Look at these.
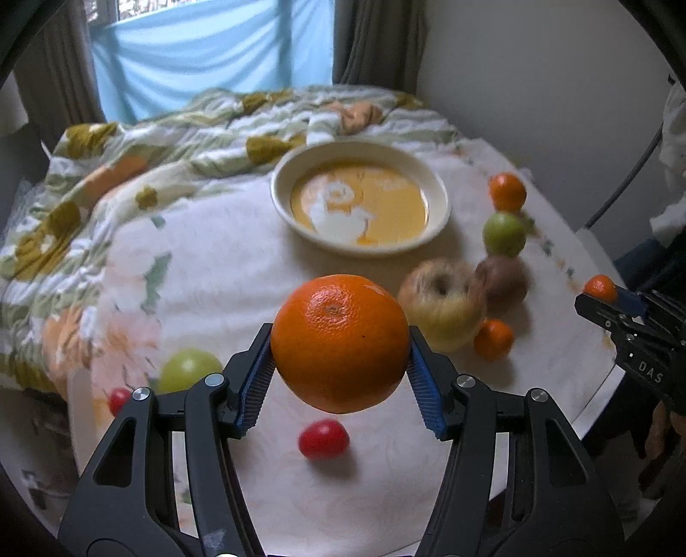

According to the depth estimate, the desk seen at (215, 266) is 0.243 m from the camera.
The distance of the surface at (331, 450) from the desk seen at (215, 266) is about 0.197 m.
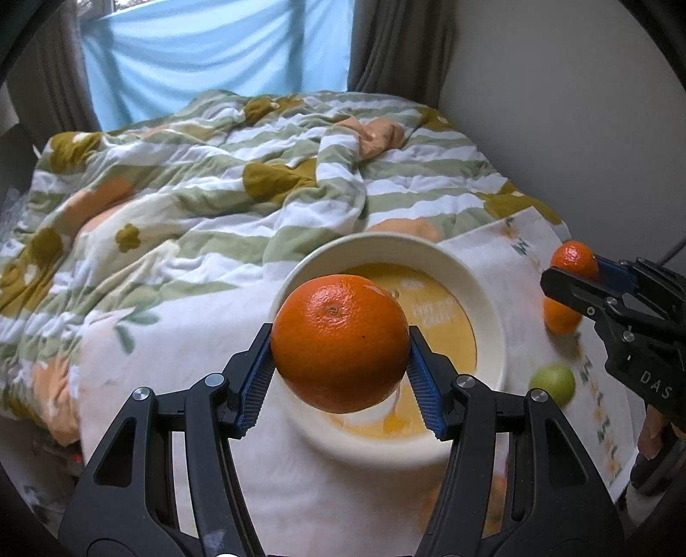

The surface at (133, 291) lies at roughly 0.412 m from the camera.
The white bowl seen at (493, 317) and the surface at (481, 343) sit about 0.027 m from each other.
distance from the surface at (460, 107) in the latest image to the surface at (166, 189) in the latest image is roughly 1.196 m
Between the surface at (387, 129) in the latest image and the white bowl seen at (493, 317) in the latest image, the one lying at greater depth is the surface at (387, 129) in the latest image.
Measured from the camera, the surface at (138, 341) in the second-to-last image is 0.187 m away.
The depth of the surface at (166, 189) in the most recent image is 0.550 m.
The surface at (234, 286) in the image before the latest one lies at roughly 0.232 m from the camera.
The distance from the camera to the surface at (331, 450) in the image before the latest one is 0.140 m.
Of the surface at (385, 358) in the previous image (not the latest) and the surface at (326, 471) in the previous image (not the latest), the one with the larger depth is the surface at (326, 471) in the previous image (not the latest).
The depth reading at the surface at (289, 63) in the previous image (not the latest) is 1.123 m.
